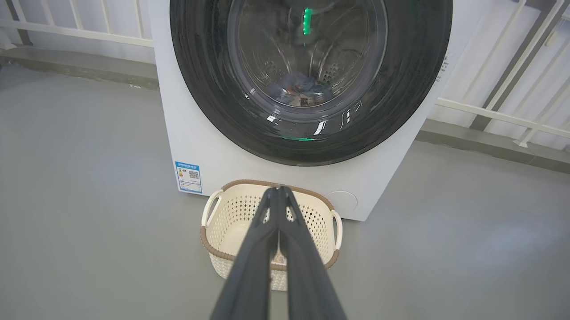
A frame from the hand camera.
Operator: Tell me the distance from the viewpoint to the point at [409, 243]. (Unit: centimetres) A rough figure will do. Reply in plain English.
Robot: The estimated depth of the point at [409, 243] from the camera is 63 centimetres.
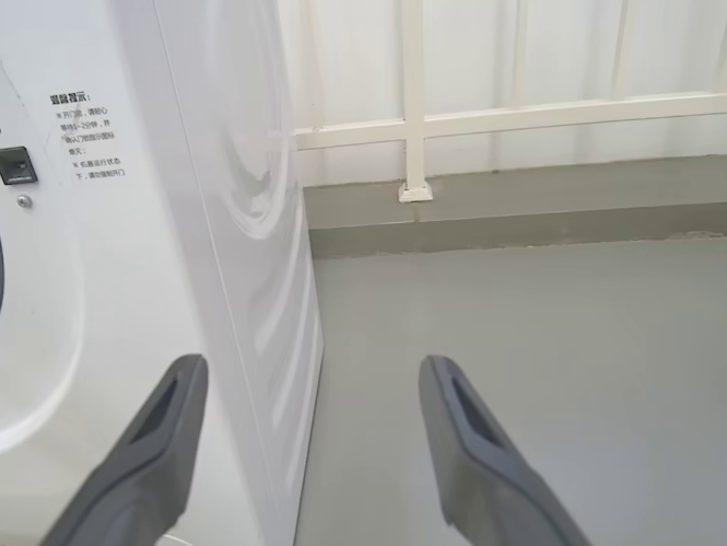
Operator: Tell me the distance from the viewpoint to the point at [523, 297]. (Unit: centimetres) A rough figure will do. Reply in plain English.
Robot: The estimated depth of the point at [523, 297] from the camera is 98 centimetres.
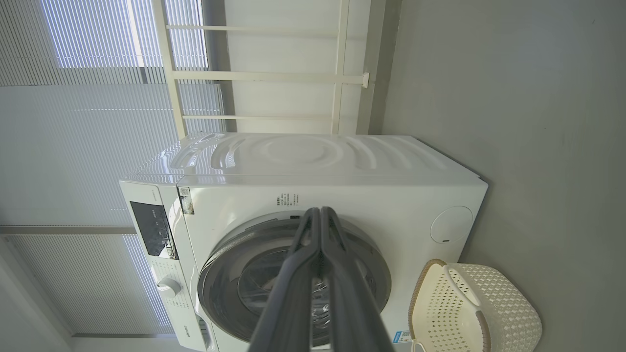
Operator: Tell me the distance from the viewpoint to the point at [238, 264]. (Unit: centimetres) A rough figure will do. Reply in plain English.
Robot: The estimated depth of the point at [238, 264] from the camera is 54 centimetres.
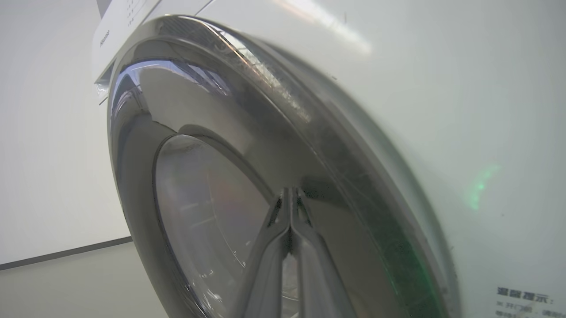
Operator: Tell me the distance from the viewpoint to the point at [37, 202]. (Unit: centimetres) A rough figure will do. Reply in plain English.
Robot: The estimated depth of the point at [37, 202] from the camera is 118 centimetres.
